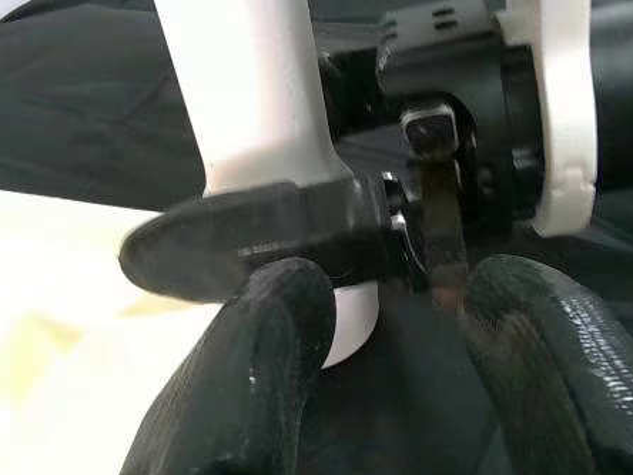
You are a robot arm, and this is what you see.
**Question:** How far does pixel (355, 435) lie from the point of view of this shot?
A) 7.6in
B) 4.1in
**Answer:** A

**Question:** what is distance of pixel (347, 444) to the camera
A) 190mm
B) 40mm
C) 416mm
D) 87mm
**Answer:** A

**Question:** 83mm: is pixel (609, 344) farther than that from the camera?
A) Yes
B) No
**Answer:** B

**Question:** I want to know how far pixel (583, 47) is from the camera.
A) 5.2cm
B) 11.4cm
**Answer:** B

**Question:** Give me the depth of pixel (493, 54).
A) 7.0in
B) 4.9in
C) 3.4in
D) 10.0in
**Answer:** B

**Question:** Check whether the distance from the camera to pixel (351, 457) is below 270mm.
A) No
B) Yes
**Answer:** B

